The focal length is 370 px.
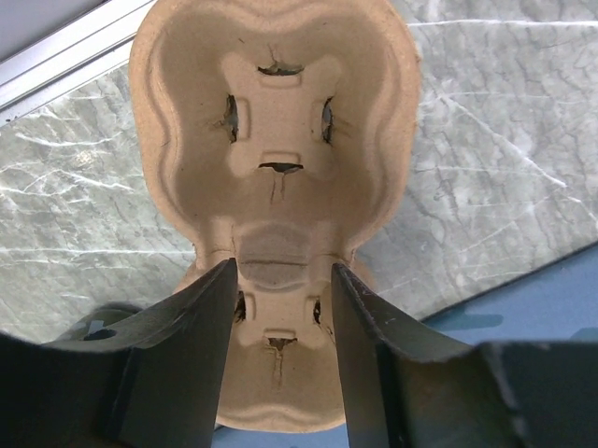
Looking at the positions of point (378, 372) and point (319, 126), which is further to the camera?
point (319, 126)

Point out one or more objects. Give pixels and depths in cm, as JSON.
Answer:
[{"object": "cup carrier", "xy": [276, 121], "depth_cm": 16.5}]

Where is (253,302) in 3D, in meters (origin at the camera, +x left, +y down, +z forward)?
(0.021, 0.036, 0.172)

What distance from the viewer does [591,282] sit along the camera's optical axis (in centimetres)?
22.7

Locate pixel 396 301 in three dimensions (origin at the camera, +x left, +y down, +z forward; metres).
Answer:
(-0.066, 0.050, 0.244)

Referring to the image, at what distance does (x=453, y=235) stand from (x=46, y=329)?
29.0 centimetres

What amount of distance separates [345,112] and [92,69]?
14.5cm

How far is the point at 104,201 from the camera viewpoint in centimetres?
22.3

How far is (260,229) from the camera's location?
0.503 feet

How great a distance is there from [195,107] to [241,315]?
3.93 inches

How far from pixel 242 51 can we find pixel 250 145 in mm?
40

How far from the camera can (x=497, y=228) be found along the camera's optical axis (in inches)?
8.78

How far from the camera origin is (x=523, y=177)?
0.211m

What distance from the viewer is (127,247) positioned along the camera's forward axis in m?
0.235

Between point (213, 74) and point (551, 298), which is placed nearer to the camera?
point (213, 74)

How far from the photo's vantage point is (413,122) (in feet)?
0.428

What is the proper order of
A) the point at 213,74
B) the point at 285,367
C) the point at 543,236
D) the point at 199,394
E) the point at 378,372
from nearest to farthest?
the point at 378,372 → the point at 199,394 → the point at 213,74 → the point at 285,367 → the point at 543,236

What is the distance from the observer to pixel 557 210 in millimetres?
218
